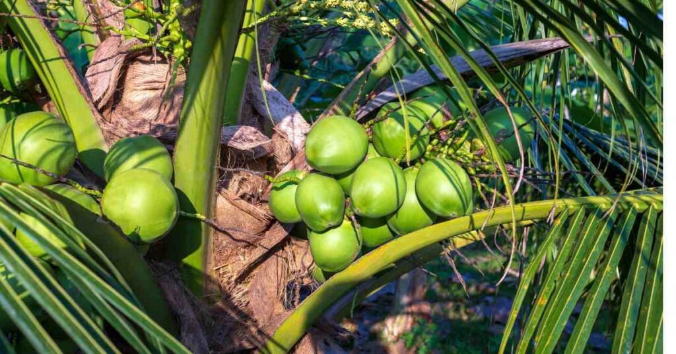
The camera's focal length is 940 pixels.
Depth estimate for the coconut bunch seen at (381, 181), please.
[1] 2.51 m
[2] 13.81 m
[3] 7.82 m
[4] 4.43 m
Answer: 1
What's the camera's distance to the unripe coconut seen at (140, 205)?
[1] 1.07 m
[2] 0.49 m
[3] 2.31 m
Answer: 3
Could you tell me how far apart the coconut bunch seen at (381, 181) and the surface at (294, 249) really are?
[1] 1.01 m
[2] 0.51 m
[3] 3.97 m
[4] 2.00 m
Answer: 2
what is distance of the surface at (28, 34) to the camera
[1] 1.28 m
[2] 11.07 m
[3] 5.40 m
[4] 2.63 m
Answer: 4
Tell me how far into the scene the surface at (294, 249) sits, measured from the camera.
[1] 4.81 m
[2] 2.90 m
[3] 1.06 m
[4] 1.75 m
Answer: 2
